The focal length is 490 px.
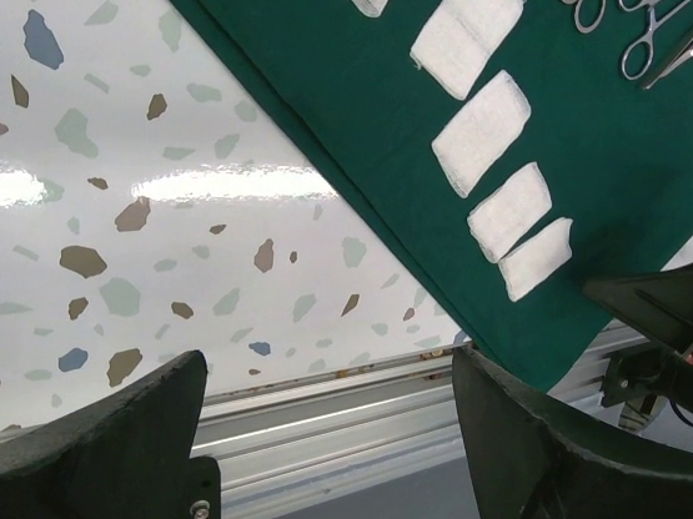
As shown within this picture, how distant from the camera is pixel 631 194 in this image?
0.407 meters

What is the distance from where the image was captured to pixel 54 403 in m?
0.266

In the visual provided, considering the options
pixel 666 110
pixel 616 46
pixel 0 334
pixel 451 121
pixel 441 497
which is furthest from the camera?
pixel 441 497

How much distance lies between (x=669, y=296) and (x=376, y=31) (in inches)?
10.67

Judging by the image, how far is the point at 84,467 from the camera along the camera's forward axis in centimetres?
7.8

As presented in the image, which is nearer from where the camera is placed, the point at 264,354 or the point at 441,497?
the point at 264,354

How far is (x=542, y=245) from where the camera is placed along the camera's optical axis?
38.1 centimetres

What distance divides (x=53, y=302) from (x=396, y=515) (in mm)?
347

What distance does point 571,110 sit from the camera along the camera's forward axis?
342 millimetres

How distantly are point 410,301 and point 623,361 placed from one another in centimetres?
29.6

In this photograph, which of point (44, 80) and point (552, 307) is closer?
point (44, 80)

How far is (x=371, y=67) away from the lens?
0.267 meters

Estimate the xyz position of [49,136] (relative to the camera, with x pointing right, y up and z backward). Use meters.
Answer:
(-0.132, 0.055, -0.218)

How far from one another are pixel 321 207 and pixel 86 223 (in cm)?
12.4

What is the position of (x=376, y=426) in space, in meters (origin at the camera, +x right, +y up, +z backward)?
(0.024, -0.132, -0.382)

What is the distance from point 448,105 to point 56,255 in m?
0.231

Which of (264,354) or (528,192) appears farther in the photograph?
(528,192)

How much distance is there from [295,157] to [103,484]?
210 millimetres

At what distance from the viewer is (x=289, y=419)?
0.343m

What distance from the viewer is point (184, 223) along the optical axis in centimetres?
25.9

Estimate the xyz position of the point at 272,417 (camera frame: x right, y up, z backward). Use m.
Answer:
(-0.051, -0.110, -0.336)

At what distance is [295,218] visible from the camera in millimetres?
285

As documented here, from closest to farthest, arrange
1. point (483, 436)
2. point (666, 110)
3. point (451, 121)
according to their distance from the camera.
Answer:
1. point (483, 436)
2. point (451, 121)
3. point (666, 110)
